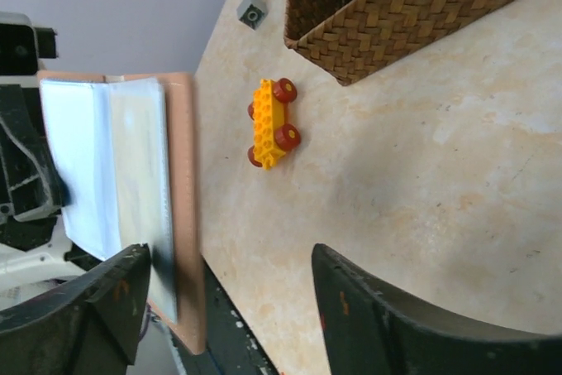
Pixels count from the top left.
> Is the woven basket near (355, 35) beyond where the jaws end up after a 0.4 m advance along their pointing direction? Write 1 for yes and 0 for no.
0
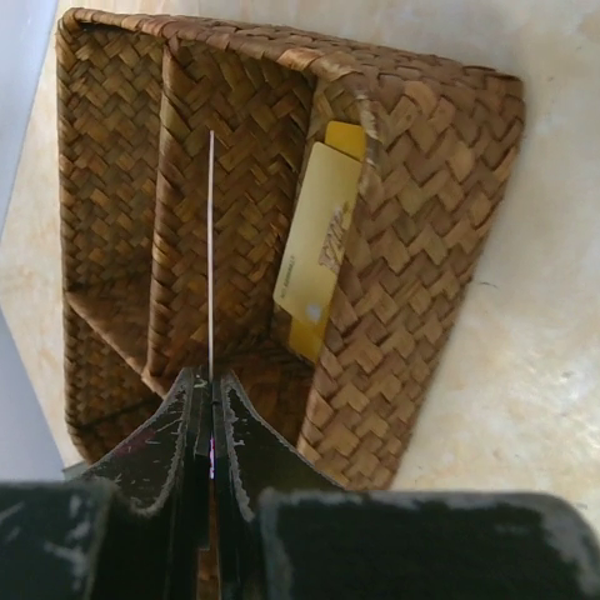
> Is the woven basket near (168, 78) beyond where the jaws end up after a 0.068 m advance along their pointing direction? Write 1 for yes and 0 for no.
1
